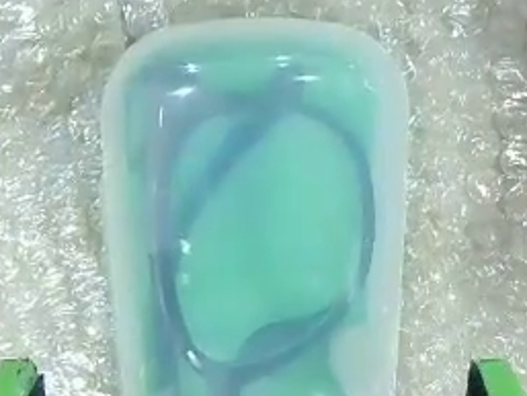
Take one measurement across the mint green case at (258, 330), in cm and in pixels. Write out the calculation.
Real span ~ 6.7 cm
Opposite edges: (117, 330), (394, 330)
Span in the image = 394 - 117 = 277 px
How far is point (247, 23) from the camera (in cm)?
15.4
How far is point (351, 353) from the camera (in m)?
0.17
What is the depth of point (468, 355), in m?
0.18
